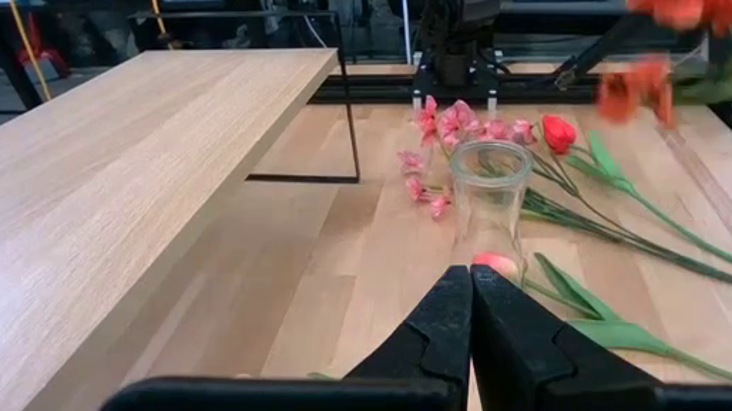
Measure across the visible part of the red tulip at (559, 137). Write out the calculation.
True size: about 4.2 cm
Opposite edges: (559, 118), (559, 154)
Apparent size = 154 - 118 = 36 px
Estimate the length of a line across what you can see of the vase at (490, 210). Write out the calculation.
True size: about 3.7 cm
Opposite edges: (455, 208), (519, 213)
Apparent size = sqrt((519 - 455)^2 + (213 - 208)^2) = 64 px
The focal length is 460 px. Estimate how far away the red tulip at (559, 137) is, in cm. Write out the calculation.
Distance = focal length * true size / apparent size = 460 * 4.2 / 36 = 53.7 cm
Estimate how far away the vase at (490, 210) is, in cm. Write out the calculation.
Distance = focal length * true size / apparent size = 460 * 3.7 / 64 = 26.6 cm
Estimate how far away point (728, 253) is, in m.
0.392
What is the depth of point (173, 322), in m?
0.356
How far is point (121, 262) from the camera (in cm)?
19.1
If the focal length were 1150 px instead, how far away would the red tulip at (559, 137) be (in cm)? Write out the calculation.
Distance = focal length * true size / apparent size = 1150 * 4.2 / 36 = 134.2 cm
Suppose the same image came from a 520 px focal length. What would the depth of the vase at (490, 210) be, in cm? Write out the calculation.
Distance = focal length * true size / apparent size = 520 * 3.7 / 64 = 30.1 cm
